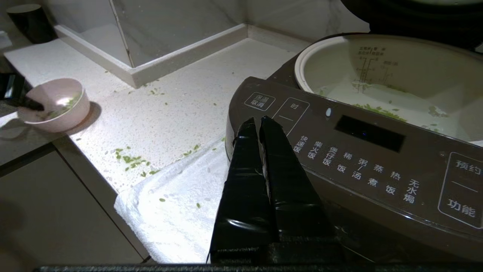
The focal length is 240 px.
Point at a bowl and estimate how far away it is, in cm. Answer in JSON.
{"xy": [57, 102], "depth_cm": 53.0}
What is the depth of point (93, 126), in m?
0.481
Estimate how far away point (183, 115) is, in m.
0.504
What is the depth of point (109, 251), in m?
0.818
